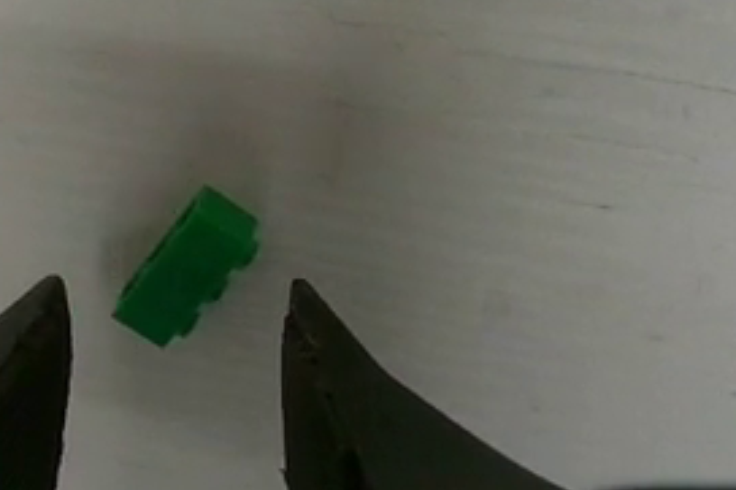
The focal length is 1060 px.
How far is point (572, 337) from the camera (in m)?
0.156
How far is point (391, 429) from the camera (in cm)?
9.3
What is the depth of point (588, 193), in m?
0.145
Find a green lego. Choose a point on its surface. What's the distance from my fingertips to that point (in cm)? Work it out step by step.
Where the fingertips would meet: pixel (174, 305), depth ≈ 14.9 cm
Green lego: pixel (209, 245), depth ≈ 15.2 cm
Ahead = object depth − fingertip depth = 15.2 − 14.9 = 0.3 cm
Right of the fingertips ≈ 0.5 cm
Down from the fingertips ≈ -0.8 cm
Straight-line distance = √(ahead² + right² + down²) = √(0.3² + 0.5² + (-0.8)²) = 1.0 cm
